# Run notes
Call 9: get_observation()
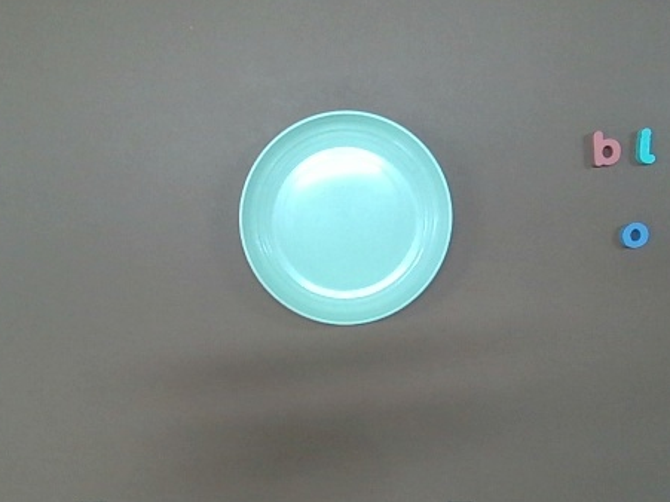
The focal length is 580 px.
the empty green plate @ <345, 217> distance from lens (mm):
559
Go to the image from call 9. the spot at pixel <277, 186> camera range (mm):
552
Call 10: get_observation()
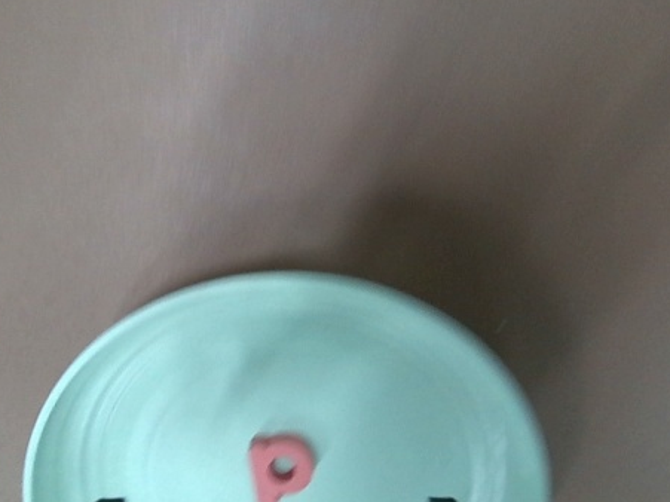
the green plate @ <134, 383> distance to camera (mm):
212
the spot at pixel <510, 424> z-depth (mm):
208
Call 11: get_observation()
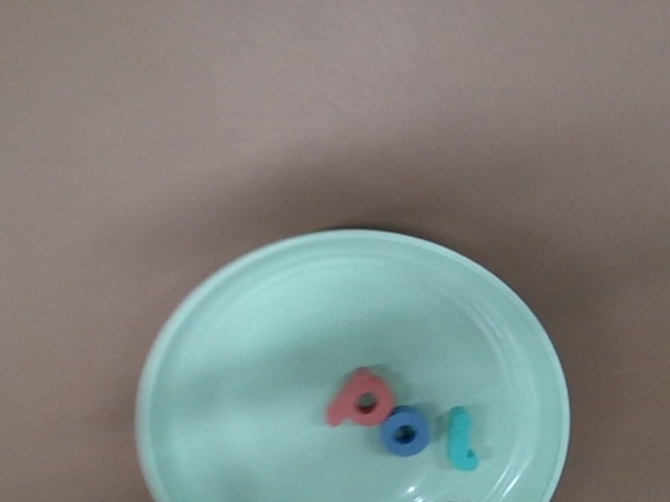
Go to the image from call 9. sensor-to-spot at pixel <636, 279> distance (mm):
575
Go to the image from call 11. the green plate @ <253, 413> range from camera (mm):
278
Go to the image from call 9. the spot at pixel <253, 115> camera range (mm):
558
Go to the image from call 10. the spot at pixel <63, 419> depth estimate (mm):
202
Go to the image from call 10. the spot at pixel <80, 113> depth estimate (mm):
200
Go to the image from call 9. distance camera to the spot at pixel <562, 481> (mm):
586
